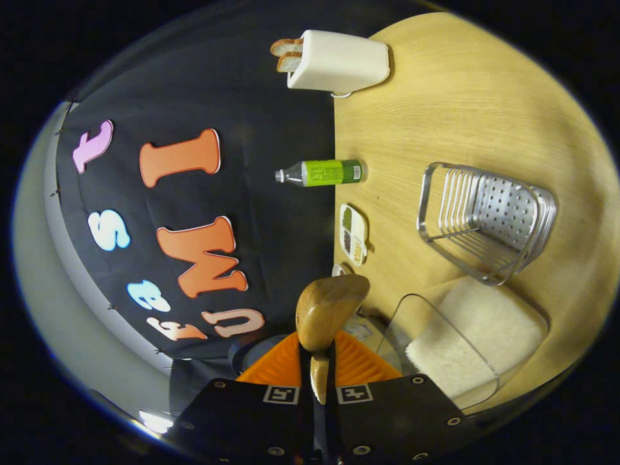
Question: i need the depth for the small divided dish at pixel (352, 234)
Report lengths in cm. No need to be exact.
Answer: Roughly 57cm.

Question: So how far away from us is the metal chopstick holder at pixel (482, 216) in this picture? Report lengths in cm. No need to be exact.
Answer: Around 18cm.

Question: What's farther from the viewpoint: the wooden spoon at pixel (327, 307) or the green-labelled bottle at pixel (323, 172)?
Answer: The more distant is the green-labelled bottle.

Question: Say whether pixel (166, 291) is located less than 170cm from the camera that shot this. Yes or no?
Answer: yes

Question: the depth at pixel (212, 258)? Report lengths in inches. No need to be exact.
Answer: 28in from the camera.

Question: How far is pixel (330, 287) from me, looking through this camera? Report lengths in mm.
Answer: I'd estimate 102mm.

